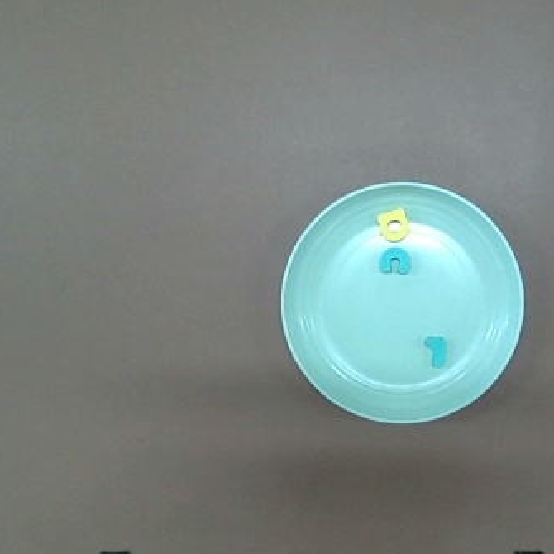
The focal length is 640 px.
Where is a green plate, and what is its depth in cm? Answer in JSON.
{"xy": [402, 308], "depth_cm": 54.3}
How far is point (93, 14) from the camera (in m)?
0.535
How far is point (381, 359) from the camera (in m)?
0.547
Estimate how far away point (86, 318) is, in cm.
56.3
